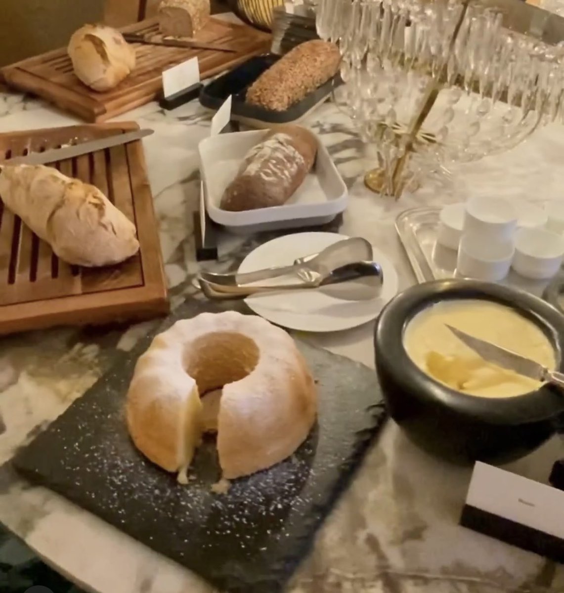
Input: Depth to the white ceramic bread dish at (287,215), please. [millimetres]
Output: About 1487 millimetres
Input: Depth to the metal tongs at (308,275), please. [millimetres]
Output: About 1395 millimetres
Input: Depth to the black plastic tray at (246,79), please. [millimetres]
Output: About 1863 millimetres
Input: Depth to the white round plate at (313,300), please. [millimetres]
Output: About 1370 millimetres
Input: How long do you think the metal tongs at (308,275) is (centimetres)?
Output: About 23.2 centimetres
